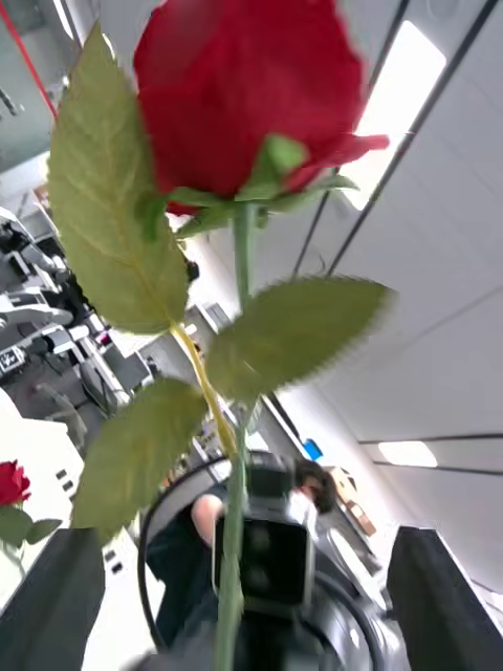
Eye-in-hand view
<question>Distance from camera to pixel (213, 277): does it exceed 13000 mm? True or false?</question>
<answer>False</answer>
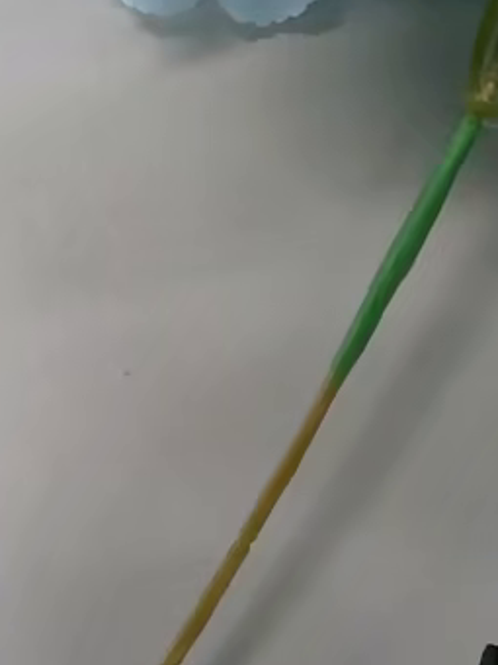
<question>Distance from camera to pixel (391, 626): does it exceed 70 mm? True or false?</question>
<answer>True</answer>
